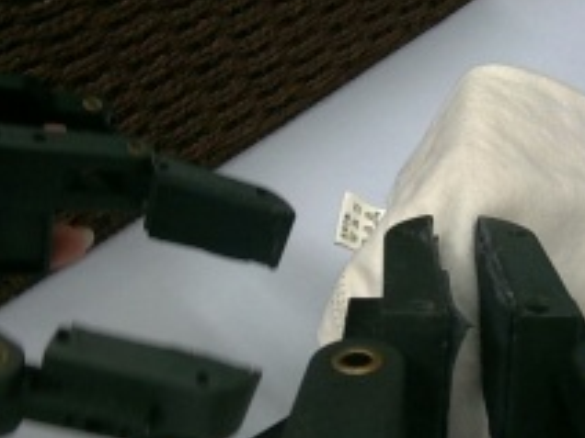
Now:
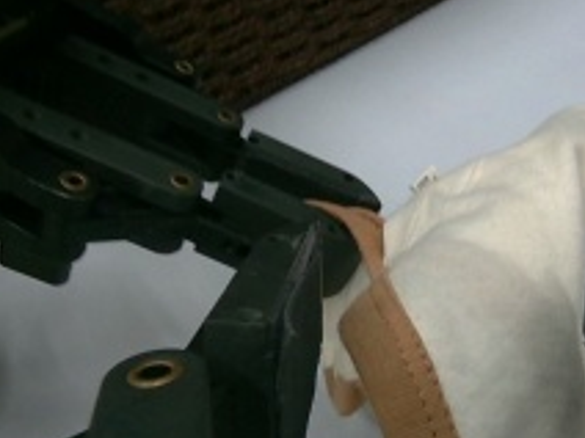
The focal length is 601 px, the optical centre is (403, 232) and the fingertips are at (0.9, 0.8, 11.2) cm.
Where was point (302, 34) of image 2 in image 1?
[247, 102]
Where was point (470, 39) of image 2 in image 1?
[417, 94]
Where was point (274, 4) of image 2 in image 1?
[217, 76]
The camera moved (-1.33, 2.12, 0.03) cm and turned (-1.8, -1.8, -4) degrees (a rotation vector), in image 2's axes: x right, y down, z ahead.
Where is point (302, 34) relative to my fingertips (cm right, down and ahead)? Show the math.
Same point in image 1: (247, 102)
Lens distortion: small
Corrected for the turn = (247, 102) rotated by (1.8, 1.8, 4) degrees = (276, 73)
Shift in y = 73 - 34 = 39 px
Pixels from centre = 73 - 232 = -159 px
Depth = (focal length · move down - pixels from centre · move ahead) / shift = (601 · 2.12 - (-159) · 0.03) / 39 = (1274.12 - (-4.77)) / 39 = 1278.89 / 39 = 32.8 cm
Right of the camera = (x - centre x) · depth / focal length = (302 - 403) · 32.8 / 601 = -5.5 cm
Down from the camera = (y - centre y) · depth / focal length = (34 - 232) · 32.8 / 601 = -10.8 cm
From the fingertips = (right, down, depth) - fingertips = (-5.5, -10.8, 32.8) - (0.9, 0.8, 11.2) = (-6.4, -11.6, 21.6) cm
Between the fingers? no
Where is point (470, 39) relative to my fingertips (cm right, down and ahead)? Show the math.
Same point in image 1: (417, 94)
Lens distortion: small
Corrected for the turn = (417, 94) rotated by (1.8, 1.8, 4) degrees = (446, 76)
Shift in y = 76 - 39 = 37 px
Pixels from centre = 76 - 232 = -156 px
Depth = (focal length · move down - pixels from centre · move ahead) / shift = (601 · 2.12 - (-156) · 0.03) / 37 = (1274.12 - (-4.68)) / 37 = 1278.8 / 37 = 34.6 cm
Right of the camera = (x - centre x) · depth / focal length = (470 - 403) · 34.6 / 601 = 3.9 cm
Down from the camera = (y - centre y) · depth / focal length = (39 - 232) · 34.6 / 601 = -11.1 cm
From the fingertips = (right, down, depth) - fingertips = (3.9, -11.1, 34.6) - (0.9, 0.8, 11.2) = (3.0, -11.9, 23.4) cm
Between the fingers? no
